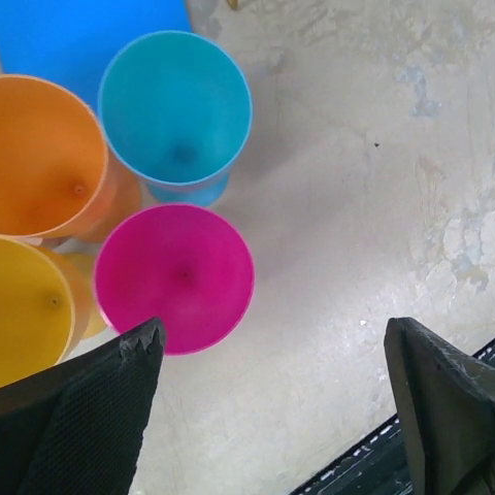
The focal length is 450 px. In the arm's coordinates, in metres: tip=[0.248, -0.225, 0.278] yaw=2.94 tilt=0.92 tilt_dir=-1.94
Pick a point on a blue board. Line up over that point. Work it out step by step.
Blue board: pixel (59, 36)
Going straight down, the gripper lands at: (253, 309)
Offset right in the picture ≈ -0.152 m
Offset up in the picture ≈ 0.221 m
Picture right, in the arm's axes = (cos(yaw), sin(yaw)) = (cos(2.94), sin(2.94)) = (-0.980, 0.200)
Picture up, in the arm's axes = (-sin(yaw), cos(yaw)) = (-0.200, -0.980)
Move = offset right × picture right + offset up × picture up = -0.152 × (-0.980, 0.200) + 0.221 × (-0.200, -0.980) = (0.105, -0.247) m
Goal = tip + move = (0.248, -0.225) + (0.105, -0.247) = (0.353, -0.472) m
Length of the move = √(0.105² + (-0.247)²) = 0.268 m
Lined up before the move (within 0.02 m)? 0.268 ≥ 0.02, so no
